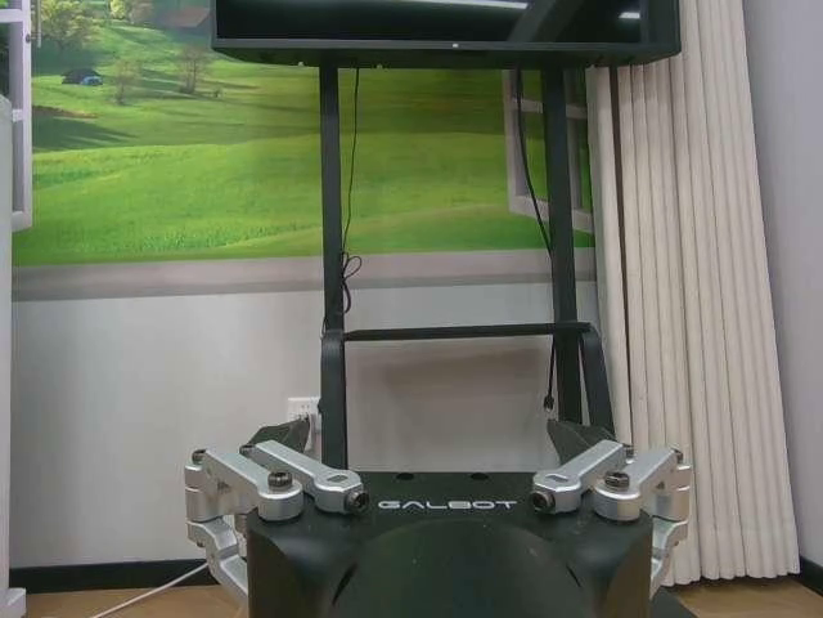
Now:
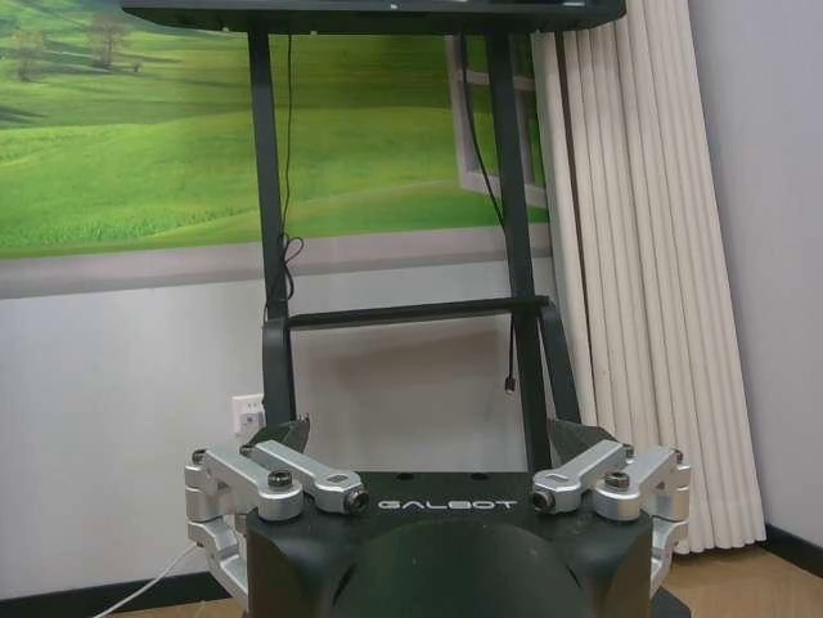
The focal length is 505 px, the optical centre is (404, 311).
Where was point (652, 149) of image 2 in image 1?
[701, 181]
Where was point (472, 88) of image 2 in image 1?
[526, 115]
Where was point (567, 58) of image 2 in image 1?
[620, 89]
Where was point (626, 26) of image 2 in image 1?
[681, 61]
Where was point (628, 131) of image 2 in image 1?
[677, 163]
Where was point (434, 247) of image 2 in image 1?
[481, 267]
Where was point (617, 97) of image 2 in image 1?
[668, 129]
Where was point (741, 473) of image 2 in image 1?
[777, 503]
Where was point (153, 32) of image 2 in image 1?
[233, 61]
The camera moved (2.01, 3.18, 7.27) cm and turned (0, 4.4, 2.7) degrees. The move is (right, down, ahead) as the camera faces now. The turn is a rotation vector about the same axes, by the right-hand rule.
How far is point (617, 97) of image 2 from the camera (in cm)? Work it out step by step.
In image 1: (668, 129)
Lens distortion: small
Without the rotation = (668, 129) rotated by (0, -4.4, -2.7) degrees = (612, 124)
Shift in y = 124 − 97 = 27 px
Pixels from centre = 124 − 311 = -187 px
Depth = (focal length × move down − pixels from centre × move ahead) / shift = (505 × 3.18 − (-187) × 7.27) / 27 = (1605.9 − (-1359.49)) / 27 = 2965.39 / 27 = 109.8 cm
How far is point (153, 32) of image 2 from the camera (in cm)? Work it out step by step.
In image 1: (233, 61)
Lens distortion: small
Without the rotation = (233, 61) rotated by (0, -4.4, -2.7) degrees = (176, 63)
Shift in y = 63 − 32 = 31 px
Pixels from centre = 63 − 311 = -248 px
Depth = (focal length × move down − pixels from centre × move ahead) / shift = (505 × 3.18 − (-248) × 7.27) / 31 = (1605.9 − (-1802.96)) / 31 = 3408.86 / 31 = 110.0 cm
